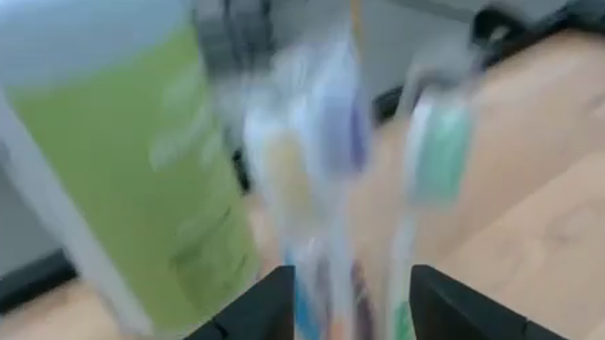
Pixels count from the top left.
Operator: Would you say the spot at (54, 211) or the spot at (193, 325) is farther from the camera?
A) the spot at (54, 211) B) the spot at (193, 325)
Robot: B
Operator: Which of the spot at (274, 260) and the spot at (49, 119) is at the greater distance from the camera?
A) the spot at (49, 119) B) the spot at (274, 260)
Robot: B
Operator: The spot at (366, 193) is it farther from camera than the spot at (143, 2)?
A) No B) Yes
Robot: B
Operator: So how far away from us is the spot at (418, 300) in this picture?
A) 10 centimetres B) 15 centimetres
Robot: A
